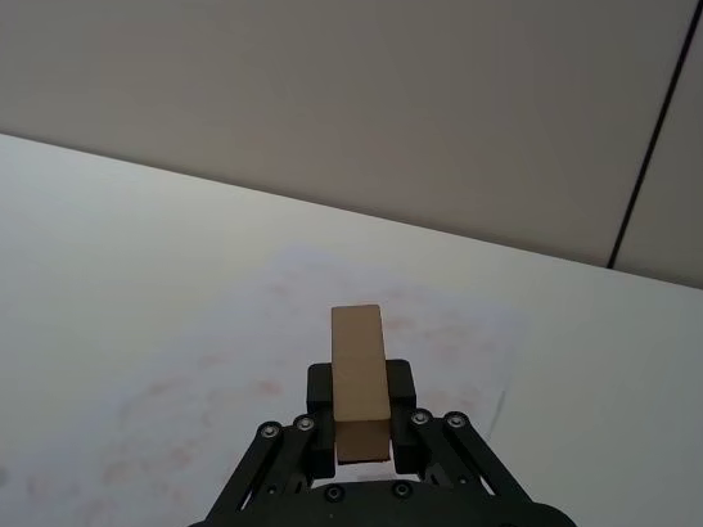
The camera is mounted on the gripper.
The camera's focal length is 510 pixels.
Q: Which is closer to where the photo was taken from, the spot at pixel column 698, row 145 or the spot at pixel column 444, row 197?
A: The spot at pixel column 698, row 145
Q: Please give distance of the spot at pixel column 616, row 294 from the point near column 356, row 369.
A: 29.9 centimetres
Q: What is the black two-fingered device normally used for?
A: Gripping and holding objects.
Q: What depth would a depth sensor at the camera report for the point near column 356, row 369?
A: 17.1 centimetres
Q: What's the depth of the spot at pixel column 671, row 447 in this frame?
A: 28.6 centimetres
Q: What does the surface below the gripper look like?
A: It is a smooth, whitish surface with a patch of faint reddish smudges on it.
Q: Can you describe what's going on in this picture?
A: A black gripper is holding a tan, wooden-looking rectangular block between its two fingers. Below it is a whitish surface with a pale, sheet-like area marked by faint reddish smudges. A plain greyish-beige area with a dark line at the right fills the top of the view.
